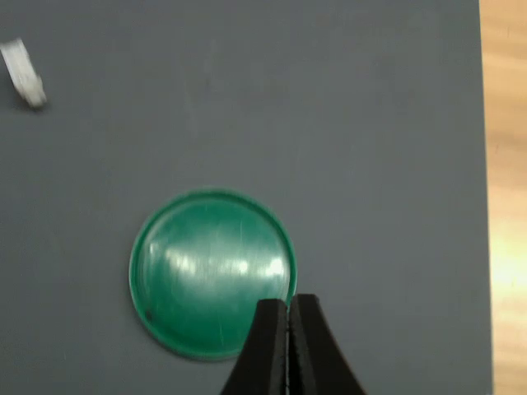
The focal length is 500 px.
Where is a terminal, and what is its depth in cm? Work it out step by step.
Location: (22, 75)
Edge pixels: (10, 79), (34, 70)
Size in pixels = sqrt((34 - 10)^2 + (79 - 70)^2) = 26 px
Real size: about 1.3 cm
Distance = focal length * real size / size in pixels = 500 * 1.3 / 26 = 25.0 cm
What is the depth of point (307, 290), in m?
0.272
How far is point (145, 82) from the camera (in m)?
0.300
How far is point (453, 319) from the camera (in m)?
0.276
